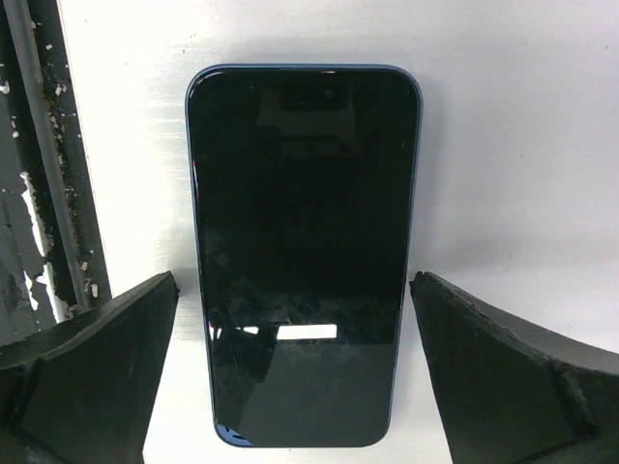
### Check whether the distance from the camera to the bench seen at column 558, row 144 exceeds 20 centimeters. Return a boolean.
False

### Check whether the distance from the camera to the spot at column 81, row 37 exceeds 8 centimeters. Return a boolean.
True

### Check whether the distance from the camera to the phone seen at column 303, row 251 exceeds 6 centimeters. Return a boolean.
True

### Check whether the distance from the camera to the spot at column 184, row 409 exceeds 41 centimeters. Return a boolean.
False

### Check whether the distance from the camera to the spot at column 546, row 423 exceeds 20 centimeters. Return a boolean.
False

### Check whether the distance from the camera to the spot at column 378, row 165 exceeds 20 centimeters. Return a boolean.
False

